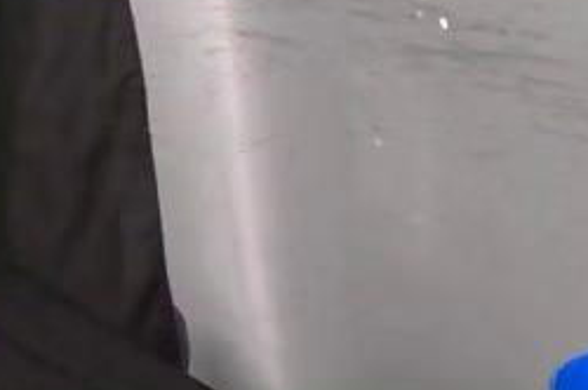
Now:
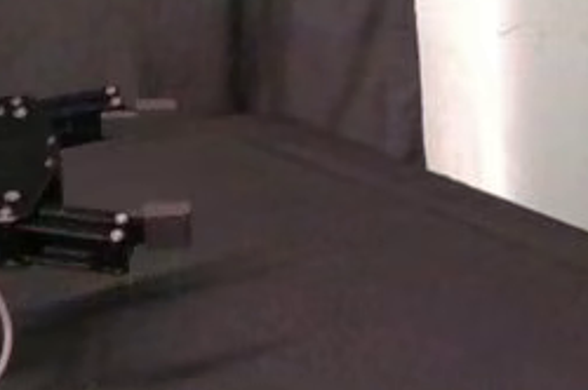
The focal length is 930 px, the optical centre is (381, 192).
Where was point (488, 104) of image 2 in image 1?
[244, 214]
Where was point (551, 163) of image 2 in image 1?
[309, 280]
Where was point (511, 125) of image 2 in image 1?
[268, 238]
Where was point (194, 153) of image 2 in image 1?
out of view
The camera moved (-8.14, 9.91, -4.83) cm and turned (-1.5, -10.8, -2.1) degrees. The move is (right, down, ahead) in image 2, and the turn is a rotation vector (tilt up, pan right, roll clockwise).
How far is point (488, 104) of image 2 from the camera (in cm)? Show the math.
Same point in image 1: (244, 214)
Lens distortion: small
With the camera's turn undone = (244, 214) rotated by (1.5, 10.8, 2.1) degrees = (420, 188)
Parallax in y = 188 − 104 = 84 px
Pixels from centre = 188 − 192 = -4 px
Depth = (focal length × move down − pixels from centre × move ahead) / parallax = (930 × 9.91 − (-4) × (-4.83)) / 84 = (9216.3 − 19.32) / 84 = 9196.98 / 84 = 109.5 cm
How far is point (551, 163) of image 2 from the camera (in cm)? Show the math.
Same point in image 1: (309, 280)
Lens distortion: small
With the camera's turn undone = (309, 280) rotated by (1.5, 10.8, 2.1) degrees = (482, 256)
Parallax in y = 256 − 163 = 93 px
Pixels from centre = 256 − 192 = 64 px
Depth = (focal length × move down − pixels from centre × move ahead) / parallax = (930 × 9.91 − 64 × (-4.83)) / 93 = (9216.3 − (-309.12)) / 93 = 9525.42 / 93 = 102.4 cm
